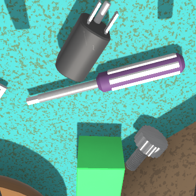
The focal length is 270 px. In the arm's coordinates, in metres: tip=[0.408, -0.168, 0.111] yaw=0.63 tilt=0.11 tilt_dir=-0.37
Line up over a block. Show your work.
Block: at (99, 166)
Going straight down, the gripper lands at: (96, 71)
Offset right in the image ≈ -0.002 m
Offset up in the image ≈ -0.068 m
Image right, in the arm's axes = (cos(yaw), sin(yaw)) = (cos(0.63), sin(0.63)) = (0.808, 0.589)
Image up, in the arm's axes = (-sin(yaw), cos(yaw)) = (-0.589, 0.808)
Move = offset right · image right + offset up · image up = -0.002 · (0.808, 0.589) + (-0.068) · (-0.589, 0.808) = (0.038, -0.056) m
New position = tip + move = (0.408, -0.168) + (0.038, -0.056) = (0.446, -0.224) m
Distance to move = √(0.038² + (-0.056)²) = 0.068 m
Lined up to begin with (within 0.02 m)? 0.068 ≥ 0.02, so no
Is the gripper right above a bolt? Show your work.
Bolt: at (147, 145)
Going straight down, the gripper lands at: (96, 71)
Offset right in the image ≈ 0.039 m
Offset up in the image ≈ -0.060 m
Image right, in the arm's axes = (cos(yaw), sin(yaw)) = (cos(0.63), sin(0.63)) = (0.808, 0.589)
Image up, in the arm's axes = (-sin(yaw), cos(yaw)) = (-0.589, 0.808)
Move = offset right · image right + offset up · image up = 0.039 · (0.808, 0.589) + (-0.060) · (-0.589, 0.808) = (0.067, -0.026) m
New position = tip + move = (0.408, -0.168) + (0.067, -0.026) = (0.475, -0.194) m
Distance to move = √(0.067² + (-0.026)²) = 0.072 m
Lined up (within 0.02 m)? 0.072 ≥ 0.02, so no
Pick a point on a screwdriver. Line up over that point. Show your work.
Screwdriver: at (121, 77)
Going straight down, the gripper lands at: (96, 71)
Offset right in the image ≈ 0.019 m
Offset up in the image ≈ 0.002 m
Image right, in the arm's axes = (cos(yaw), sin(yaw)) = (cos(0.63), sin(0.63)) = (0.808, 0.589)
Image up, in the arm's axes = (-sin(yaw), cos(yaw)) = (-0.589, 0.808)
Move = offset right · image right + offset up · image up = 0.019 · (0.808, 0.589) + 0.002 · (-0.589, 0.808) = (0.014, 0.013) m
New position = tip + move = (0.408, -0.168) + (0.014, 0.013) = (0.422, -0.155) m
Distance to move = √(0.014² + 0.013²) = 0.019 m
Lined up to begin with (within 0.02 m)? 0.019 < 0.02, so yes
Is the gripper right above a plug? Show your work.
Plug: at (85, 43)
Going straight down, the gripper lands at: (96, 71)
Offset right in the image ≈ -0.005 m
Offset up in the image ≈ 0.038 m
Image right, in the arm's axes = (cos(yaw), sin(yaw)) = (cos(0.63), sin(0.63)) = (0.808, 0.589)
Image up, in the arm's axes = (-sin(yaw), cos(yaw)) = (-0.589, 0.808)
Move = offset right · image right + offset up · image up = -0.005 · (0.808, 0.589) + 0.038 · (-0.589, 0.808) = (-0.026, 0.028) m
New position = tip + move = (0.408, -0.168) + (-0.026, 0.028) = (0.382, -0.140) m
Distance to move = √((-0.026)² + 0.028²) = 0.038 m
Lined up (within 0.02 m)? 0.038 ≥ 0.02, so no
